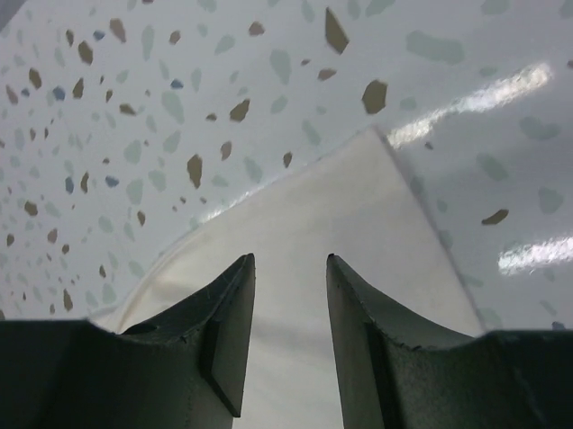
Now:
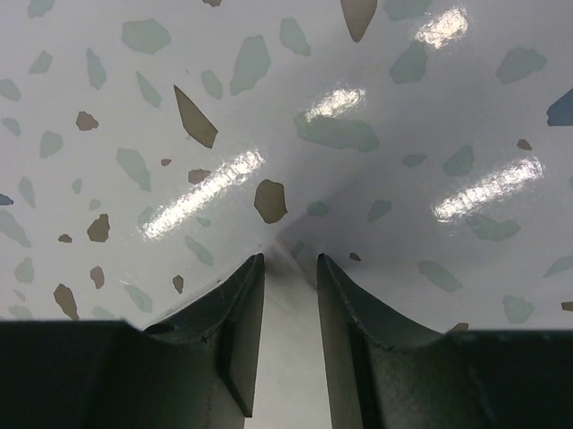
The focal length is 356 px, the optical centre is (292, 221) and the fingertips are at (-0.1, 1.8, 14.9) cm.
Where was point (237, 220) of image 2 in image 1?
[346, 110]
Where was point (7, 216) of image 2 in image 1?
[174, 97]
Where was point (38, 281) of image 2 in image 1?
[179, 151]
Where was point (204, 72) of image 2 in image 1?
out of view
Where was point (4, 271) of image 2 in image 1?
[157, 140]
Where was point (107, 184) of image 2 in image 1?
[257, 77]
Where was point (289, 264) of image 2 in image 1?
[377, 148]
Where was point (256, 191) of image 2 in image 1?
[366, 88]
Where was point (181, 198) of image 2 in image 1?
[309, 90]
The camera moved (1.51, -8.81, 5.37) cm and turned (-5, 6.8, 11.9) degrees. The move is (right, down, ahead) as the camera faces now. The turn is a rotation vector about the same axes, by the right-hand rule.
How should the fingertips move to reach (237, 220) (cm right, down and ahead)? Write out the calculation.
Match in image 1: (346, 110)
Lens distortion: small
With the camera's turn undone = (346, 110) rotated by (5, -6.8, -11.9) degrees = (277, 71)
Shift in y = 71 − 220 = -149 px
Pixels from centre = 71 − 221 = -150 px
Depth = (focal length × move down − pixels from centre × move ahead) / shift = (356 × (-8.81) − (-150) × 5.37) / (-149) = (-3136.36 − (-805.5)) / (-149) = -2330.86 / (-149) = 15.6 cm
Right of the camera = (x − centre x) × depth / focal length = (237 − 292) × 15.6 / 356 = -2.4 cm
Down from the camera = (y − centre y) × depth / focal length = (220 − 221) × 15.6 / 356 = 0.0 cm
From the fingertips = (right, down, depth) − fingertips = (-2.4, 0.0, 15.6) − (-0.1, 1.8, 14.9) = (-2.3, -1.8, 0.7) cm
If I closed now, would that point be between the fingertips? no
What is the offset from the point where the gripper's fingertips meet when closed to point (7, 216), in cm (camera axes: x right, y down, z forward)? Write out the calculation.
Match in image 1: (174, 97)
Lens distortion: small
With the camera's turn undone = (174, 97) rotated by (5, -6.8, -11.9) degrees = (91, 88)
Shift in y = 88 − 216 = -128 px
Pixels from centre = 88 − 221 = -133 px
Depth = (focal length × move down − pixels from centre × move ahead) / shift = (356 × (-8.81) − (-133) × 5.37) / (-128) = (-3136.36 − (-714.21)) / (-128) = -2422.15 / (-128) = 18.9 cm
Right of the camera ≈ -15.4 cm
Down from the camera ≈ -0.3 cm
From the fingertips = (right, down, depth) − fingertips = (-15.4, -0.3, 18.9) − (-0.1, 1.8, 14.9) = (-15.3, -2.1, 4.0) cm
If I closed now, would that point be between the fingertips? no
